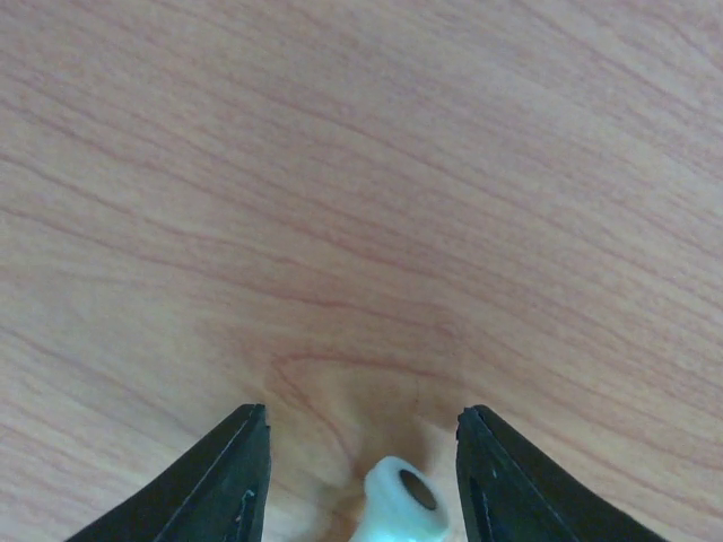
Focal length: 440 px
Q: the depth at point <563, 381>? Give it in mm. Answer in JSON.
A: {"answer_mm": 99}
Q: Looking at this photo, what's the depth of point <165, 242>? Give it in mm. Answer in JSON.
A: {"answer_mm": 93}
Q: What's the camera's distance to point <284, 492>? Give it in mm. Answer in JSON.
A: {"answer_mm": 96}
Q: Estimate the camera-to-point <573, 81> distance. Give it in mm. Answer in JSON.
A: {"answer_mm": 97}
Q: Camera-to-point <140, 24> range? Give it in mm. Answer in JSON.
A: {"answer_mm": 91}
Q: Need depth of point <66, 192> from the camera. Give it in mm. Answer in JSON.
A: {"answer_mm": 91}
